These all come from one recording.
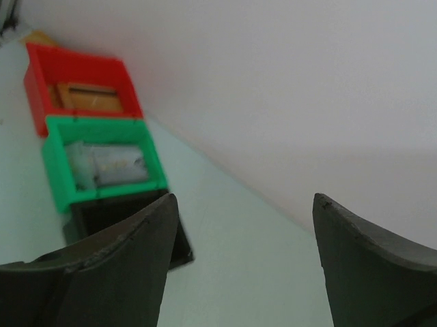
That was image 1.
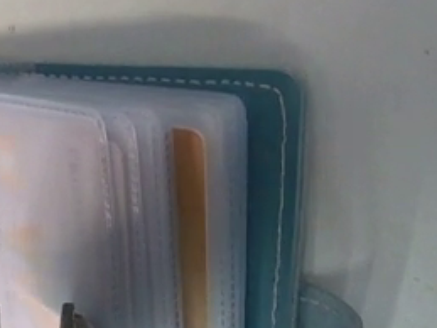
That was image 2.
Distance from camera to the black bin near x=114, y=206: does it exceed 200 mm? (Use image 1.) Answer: yep
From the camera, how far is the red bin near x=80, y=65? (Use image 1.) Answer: The camera depth at the red bin near x=80, y=65 is 494 mm.
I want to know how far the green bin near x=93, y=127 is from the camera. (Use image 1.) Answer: The distance from the camera to the green bin near x=93, y=127 comes out to 447 mm.
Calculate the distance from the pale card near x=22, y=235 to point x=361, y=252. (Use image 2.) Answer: The pale card near x=22, y=235 and point x=361, y=252 are 66 mm apart.
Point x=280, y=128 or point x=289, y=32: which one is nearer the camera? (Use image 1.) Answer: Of point x=280, y=128 and point x=289, y=32, the lower depth value goes to point x=289, y=32.
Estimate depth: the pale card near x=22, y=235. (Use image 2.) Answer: The camera is separated from the pale card near x=22, y=235 by 148 mm.
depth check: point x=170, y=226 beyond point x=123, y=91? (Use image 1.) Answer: nope
